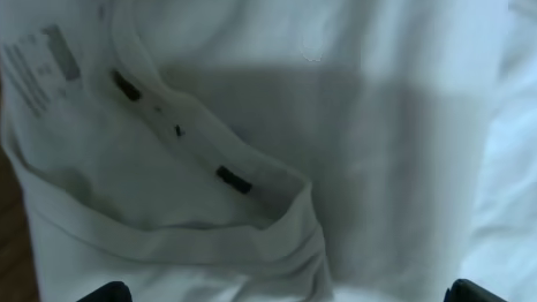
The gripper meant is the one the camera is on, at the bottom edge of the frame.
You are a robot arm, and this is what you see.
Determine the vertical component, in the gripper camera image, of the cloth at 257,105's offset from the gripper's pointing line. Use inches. About 1.2 inches up.
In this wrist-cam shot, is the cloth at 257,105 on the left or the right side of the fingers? Left, judging by the image.
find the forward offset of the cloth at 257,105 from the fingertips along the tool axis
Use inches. Estimated 2.8 inches.
